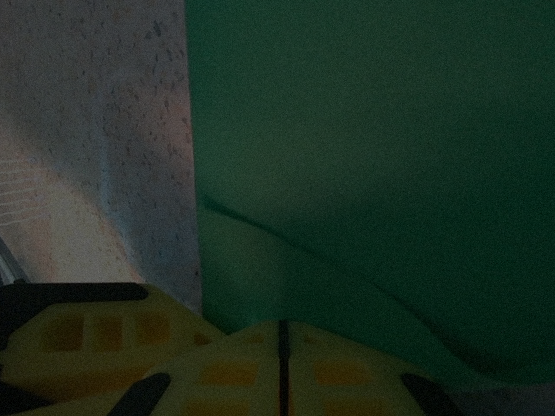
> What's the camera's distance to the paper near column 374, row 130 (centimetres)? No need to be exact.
about 6 centimeters
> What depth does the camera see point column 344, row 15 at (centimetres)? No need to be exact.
about 6 centimeters
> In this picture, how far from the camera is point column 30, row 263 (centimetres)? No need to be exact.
about 38 centimeters
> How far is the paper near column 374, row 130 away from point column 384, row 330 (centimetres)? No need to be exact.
about 4 centimeters
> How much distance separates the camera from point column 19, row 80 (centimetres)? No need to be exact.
about 23 centimeters
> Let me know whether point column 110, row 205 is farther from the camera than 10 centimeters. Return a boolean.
true
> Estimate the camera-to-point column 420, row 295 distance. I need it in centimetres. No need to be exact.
about 6 centimeters
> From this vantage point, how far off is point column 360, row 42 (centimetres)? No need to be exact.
about 6 centimeters
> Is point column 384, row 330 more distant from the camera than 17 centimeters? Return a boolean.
false
